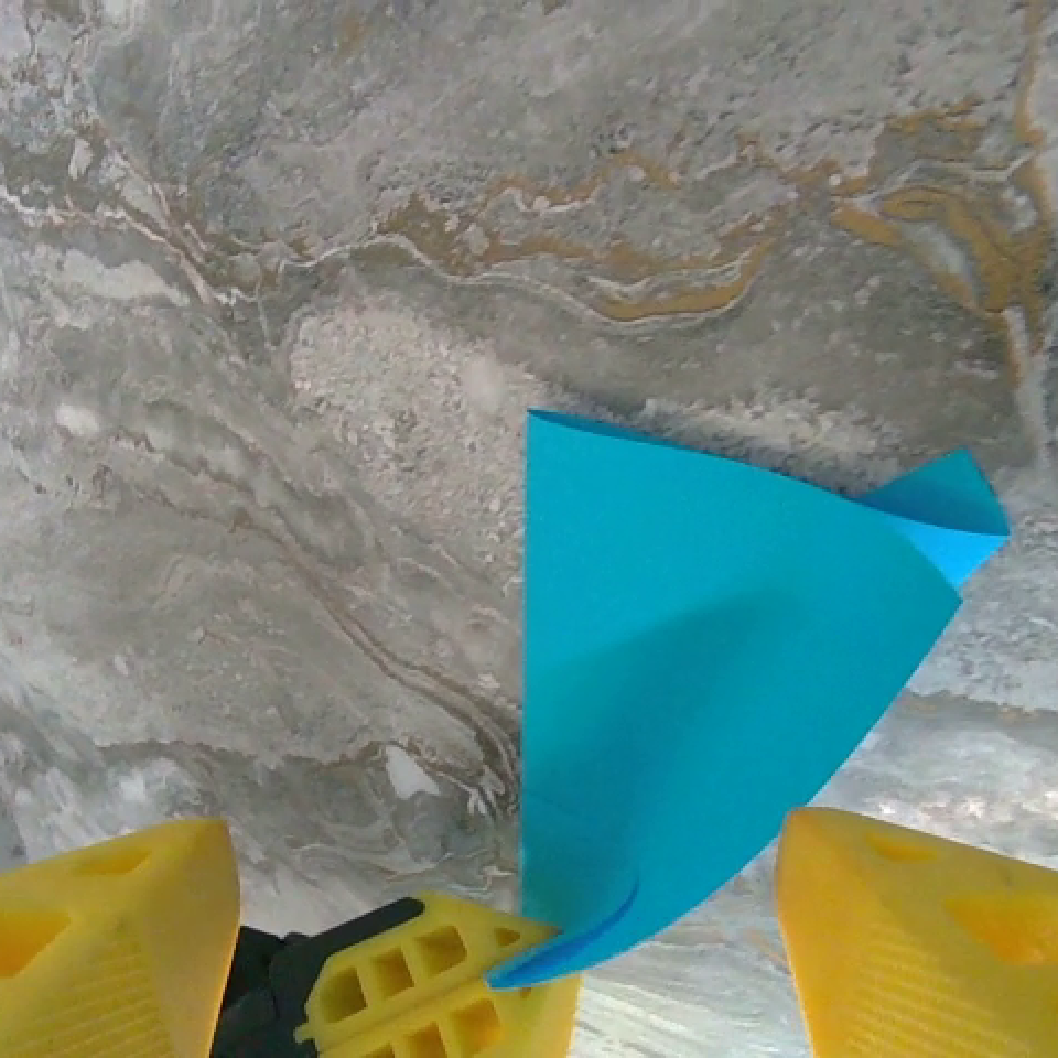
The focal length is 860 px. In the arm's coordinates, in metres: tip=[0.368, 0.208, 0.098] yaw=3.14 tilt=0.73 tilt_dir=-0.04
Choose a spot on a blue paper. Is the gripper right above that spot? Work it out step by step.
Blue paper: pixel (728, 616)
Spot straight below the gripper: (807, 597)
Error right in the picture ≈ -0.014 m
Error up in the picture ≈ -0.009 m
Picture right, in the arm's axes = (cos(yaw), sin(yaw)) = (cos(3.14), sin(3.14)) = (-1.000, 0.002)
Picture up, in the arm's axes = (-sin(yaw), cos(yaw)) = (-0.002, -1.000)
Move = error right × picture right + error up × picture up = -0.014 × (-1.000, 0.002) + (-0.009) × (-0.002, -1.000) = (0.014, 0.009) m
Target = tip + move = (0.368, 0.208) + (0.014, 0.009) = (0.382, 0.217) m
Distance to move = √(0.014² + 0.009²) = 0.017 m
Lined up (within 0.02 m)? 0.017 < 0.02, so yes
